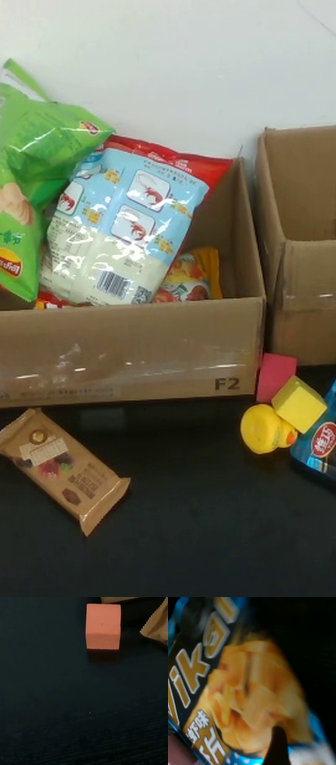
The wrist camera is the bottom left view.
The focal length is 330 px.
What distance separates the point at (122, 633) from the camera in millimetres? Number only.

372

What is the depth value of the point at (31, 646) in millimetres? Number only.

372

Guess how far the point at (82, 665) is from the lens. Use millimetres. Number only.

360

